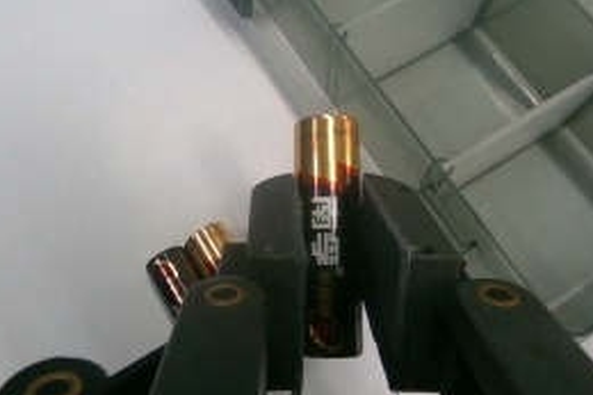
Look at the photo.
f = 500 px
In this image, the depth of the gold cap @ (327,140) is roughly 0.102 metres.
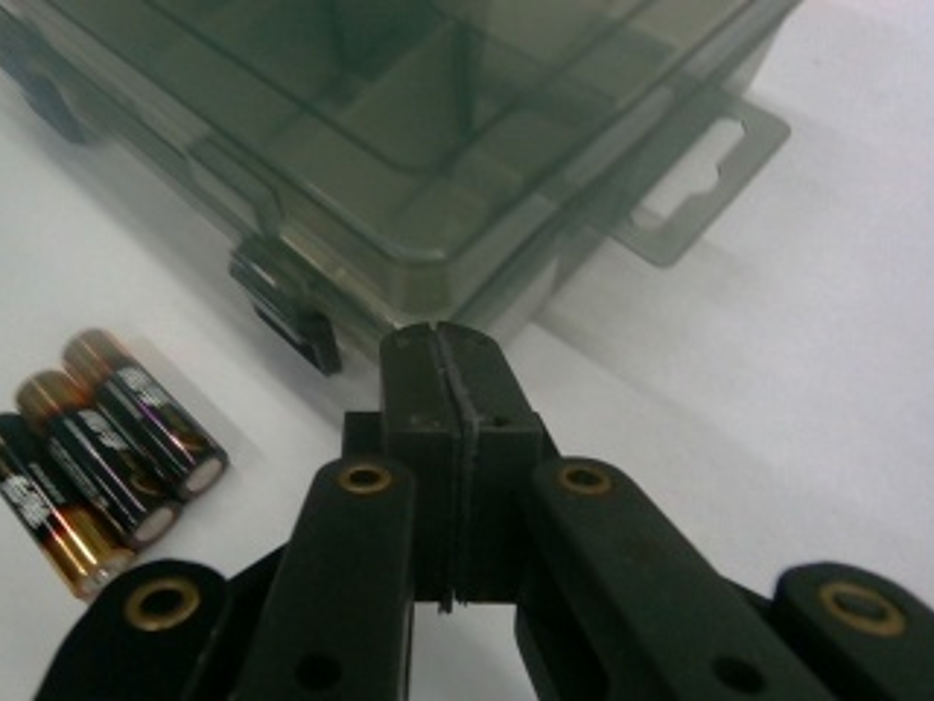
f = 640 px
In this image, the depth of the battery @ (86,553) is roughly 0.132 metres.
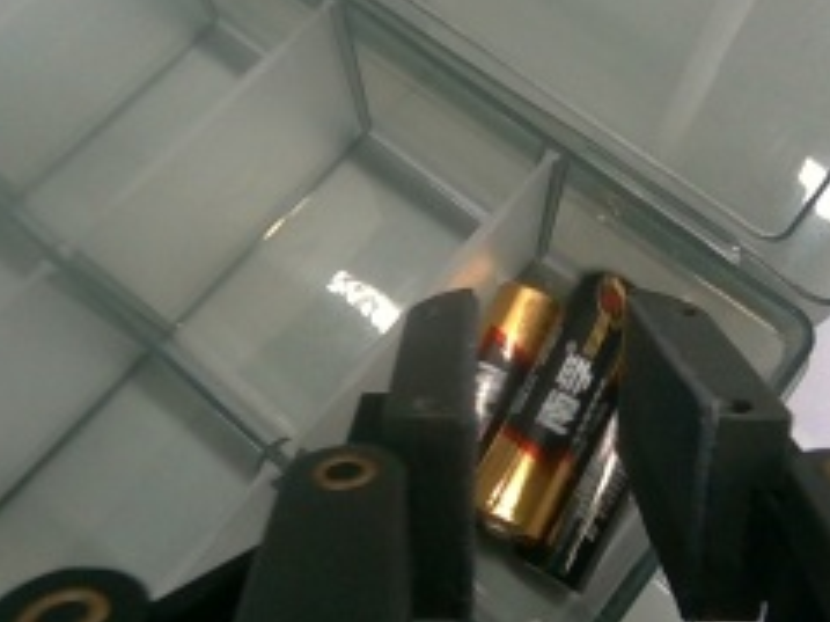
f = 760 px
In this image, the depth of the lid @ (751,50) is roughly 0.174 metres.
